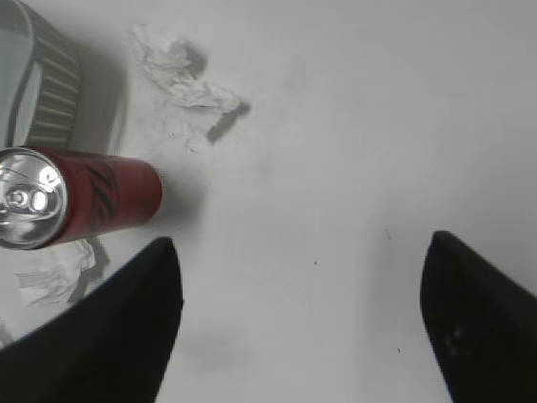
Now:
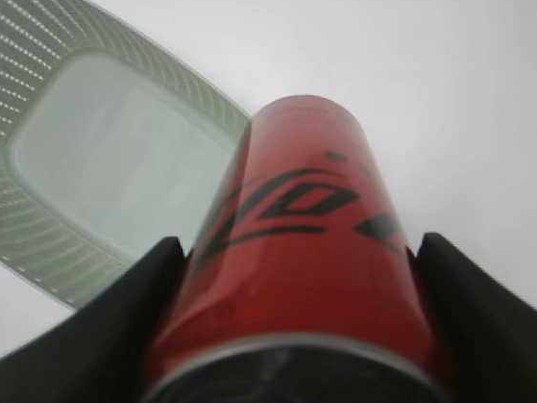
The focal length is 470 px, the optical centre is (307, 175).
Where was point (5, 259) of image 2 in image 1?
out of view
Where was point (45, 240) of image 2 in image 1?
out of view
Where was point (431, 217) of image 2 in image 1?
[251, 41]
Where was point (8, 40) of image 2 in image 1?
out of view
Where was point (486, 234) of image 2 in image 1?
[306, 37]
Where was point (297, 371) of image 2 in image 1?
moved
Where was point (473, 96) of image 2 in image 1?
out of view
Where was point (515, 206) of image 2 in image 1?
[323, 1]
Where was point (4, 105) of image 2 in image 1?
out of view
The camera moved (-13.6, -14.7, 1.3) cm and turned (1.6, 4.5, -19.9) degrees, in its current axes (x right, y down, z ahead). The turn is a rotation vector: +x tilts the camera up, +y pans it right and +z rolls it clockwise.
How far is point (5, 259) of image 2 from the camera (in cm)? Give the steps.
Match in image 1: out of view, so can't triangulate
Depth by eye ~ 29.9 cm
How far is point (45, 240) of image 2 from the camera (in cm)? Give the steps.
Match in image 1: out of view, so can't triangulate
Depth by eye ~ 33.3 cm
